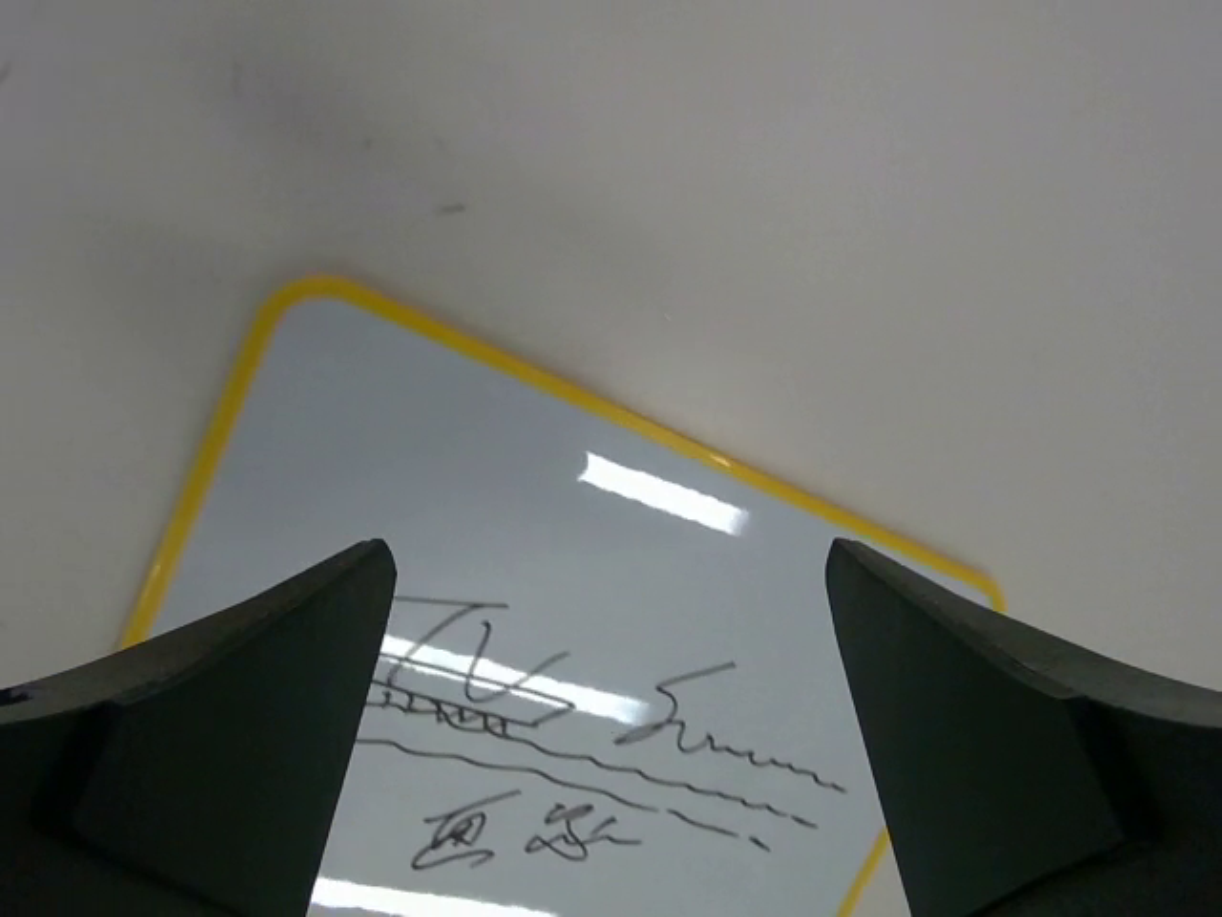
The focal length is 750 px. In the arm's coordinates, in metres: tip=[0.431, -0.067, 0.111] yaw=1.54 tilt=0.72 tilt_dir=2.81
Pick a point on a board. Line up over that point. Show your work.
Board: at (608, 726)
Spot straight below the gripper: (532, 461)
Gap right in the picture ≈ 0.025 m
Gap up in the picture ≈ -0.100 m
Picture right, in the arm's axes = (cos(yaw), sin(yaw)) = (cos(1.54), sin(1.54)) = (0.031, 1.000)
Picture up, in the arm's axes = (-sin(yaw), cos(yaw)) = (-1.000, 0.031)
Move = gap right · picture right + gap up · picture up = 0.025 · (0.031, 1.000) + (-0.100) · (-1.000, 0.031) = (0.101, 0.022) m
New position = tip + move = (0.431, -0.067) + (0.101, 0.022) = (0.532, -0.045) m
Length of the move = √(0.101² + 0.022²) = 0.103 m
Lined up already (within 0.02 m)? 0.103 ≥ 0.02, so no
